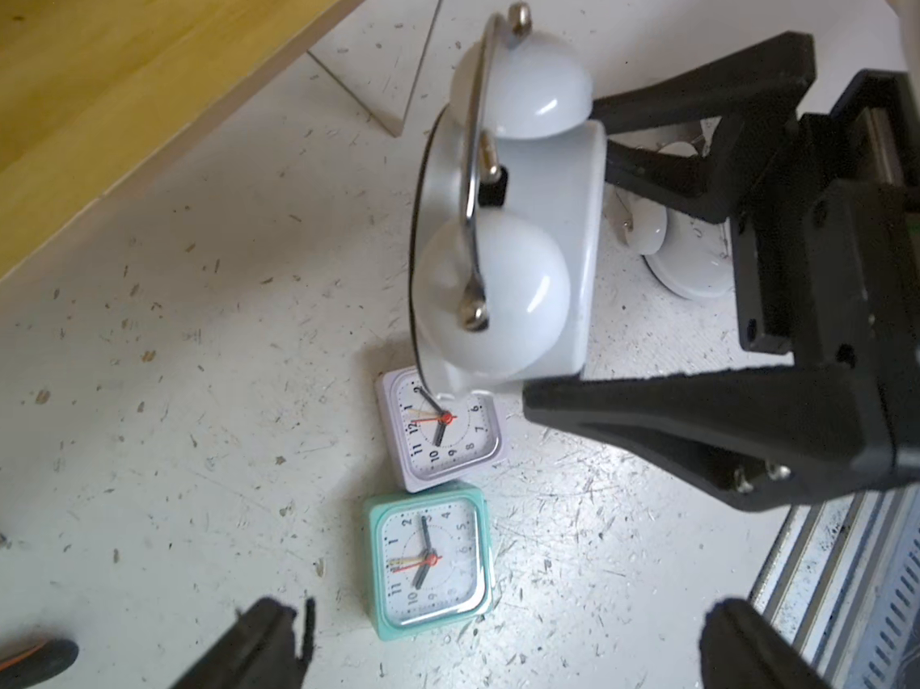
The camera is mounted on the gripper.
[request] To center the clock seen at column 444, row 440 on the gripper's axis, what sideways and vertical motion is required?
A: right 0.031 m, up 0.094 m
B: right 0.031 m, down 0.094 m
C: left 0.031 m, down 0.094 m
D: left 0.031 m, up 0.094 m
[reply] C: left 0.031 m, down 0.094 m
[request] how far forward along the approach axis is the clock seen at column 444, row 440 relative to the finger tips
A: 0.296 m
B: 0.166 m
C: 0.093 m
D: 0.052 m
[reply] B: 0.166 m
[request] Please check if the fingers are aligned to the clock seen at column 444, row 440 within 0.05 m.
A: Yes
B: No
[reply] B: No
